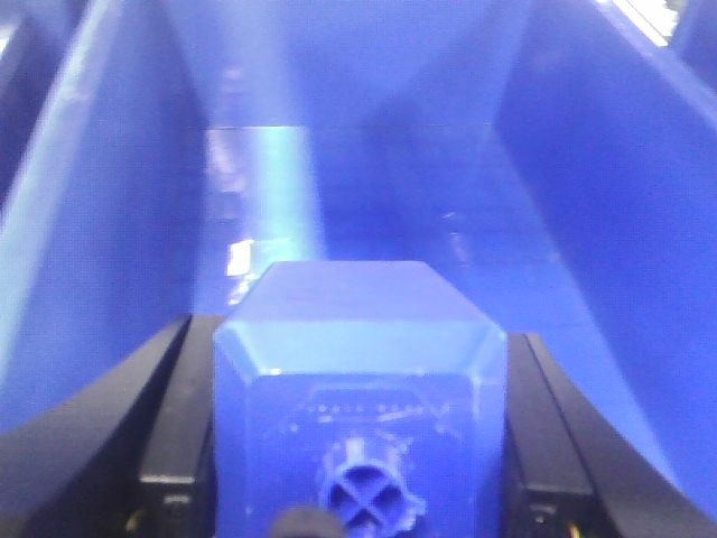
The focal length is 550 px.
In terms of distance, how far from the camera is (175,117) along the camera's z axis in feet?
1.529

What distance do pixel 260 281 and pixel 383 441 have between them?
0.156 feet

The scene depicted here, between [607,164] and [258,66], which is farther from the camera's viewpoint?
[258,66]

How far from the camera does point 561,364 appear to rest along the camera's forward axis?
1.220 feet

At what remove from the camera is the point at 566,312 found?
0.402m

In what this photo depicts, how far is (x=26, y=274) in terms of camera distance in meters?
0.197

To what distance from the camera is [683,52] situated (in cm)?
50.0

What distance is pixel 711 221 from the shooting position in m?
0.294

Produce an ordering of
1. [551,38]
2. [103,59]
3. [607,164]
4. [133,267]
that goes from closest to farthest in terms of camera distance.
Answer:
[103,59]
[133,267]
[607,164]
[551,38]

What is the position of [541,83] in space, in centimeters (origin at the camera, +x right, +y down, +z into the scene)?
(16.3, -13.3, 46.1)

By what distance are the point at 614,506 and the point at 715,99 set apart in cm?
31.8

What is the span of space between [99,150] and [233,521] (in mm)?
239

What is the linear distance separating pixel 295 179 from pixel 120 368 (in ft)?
1.318

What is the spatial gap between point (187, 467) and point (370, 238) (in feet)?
1.212

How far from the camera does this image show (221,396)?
79 mm

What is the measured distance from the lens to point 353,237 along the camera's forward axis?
0.443m

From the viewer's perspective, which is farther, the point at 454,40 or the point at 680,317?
the point at 454,40

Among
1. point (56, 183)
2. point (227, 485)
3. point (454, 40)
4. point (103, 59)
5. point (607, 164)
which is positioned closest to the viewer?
point (227, 485)

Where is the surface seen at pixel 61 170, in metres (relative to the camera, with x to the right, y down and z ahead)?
(-0.120, -0.031, 0.236)

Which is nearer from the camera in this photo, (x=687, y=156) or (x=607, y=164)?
(x=687, y=156)

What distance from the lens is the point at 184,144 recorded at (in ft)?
1.620

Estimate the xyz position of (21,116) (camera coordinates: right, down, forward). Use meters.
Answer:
(-0.192, -0.077, 0.333)

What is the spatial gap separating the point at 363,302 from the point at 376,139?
0.448 meters
